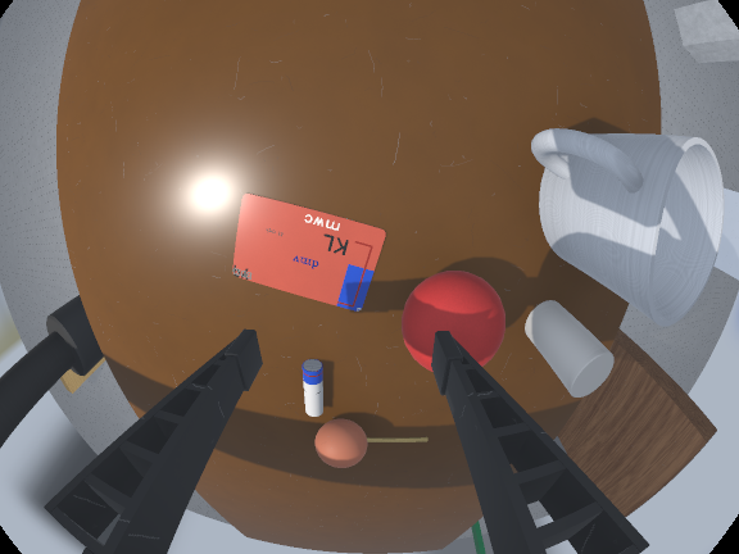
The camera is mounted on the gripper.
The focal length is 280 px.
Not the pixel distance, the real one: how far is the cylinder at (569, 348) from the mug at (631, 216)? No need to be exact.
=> about 3 inches
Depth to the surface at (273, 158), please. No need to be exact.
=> about 5 inches
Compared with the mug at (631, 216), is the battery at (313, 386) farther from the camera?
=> yes
